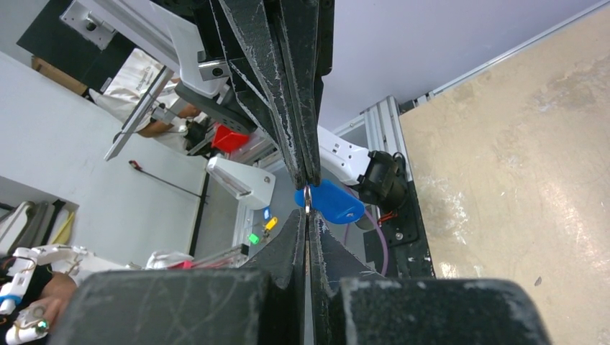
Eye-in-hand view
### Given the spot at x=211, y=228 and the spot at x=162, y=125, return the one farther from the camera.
the spot at x=211, y=228

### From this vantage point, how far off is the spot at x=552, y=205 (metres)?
0.47 meters

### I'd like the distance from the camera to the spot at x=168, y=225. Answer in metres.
2.67 meters

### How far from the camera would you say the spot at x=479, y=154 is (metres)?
0.58 meters

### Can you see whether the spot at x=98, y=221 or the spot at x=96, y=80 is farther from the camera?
the spot at x=98, y=221

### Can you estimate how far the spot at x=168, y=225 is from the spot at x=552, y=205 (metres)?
2.74 meters

